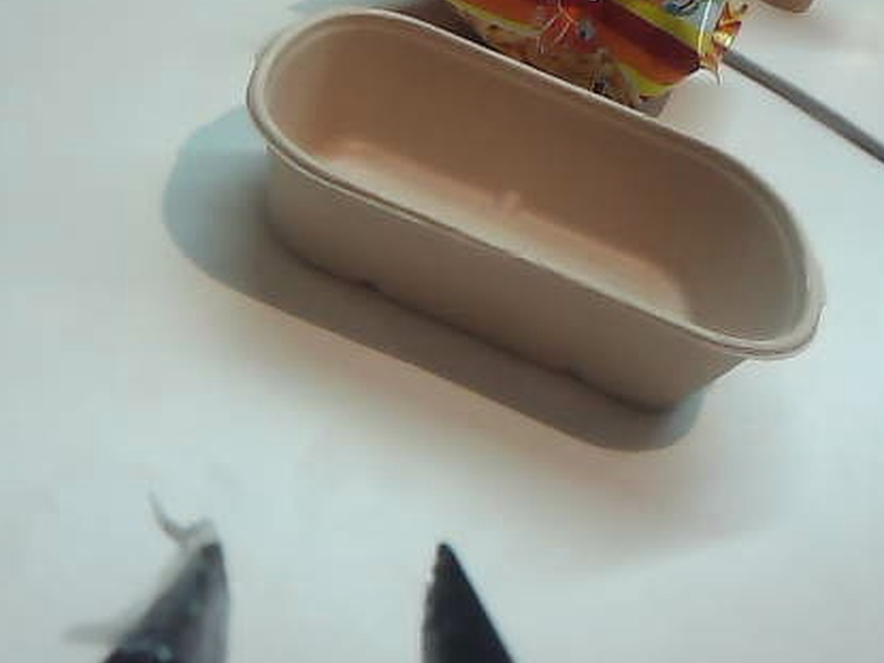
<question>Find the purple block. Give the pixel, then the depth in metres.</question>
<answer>purple block not visible</answer>
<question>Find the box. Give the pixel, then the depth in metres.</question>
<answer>(424, 265), 0.287 meters</answer>
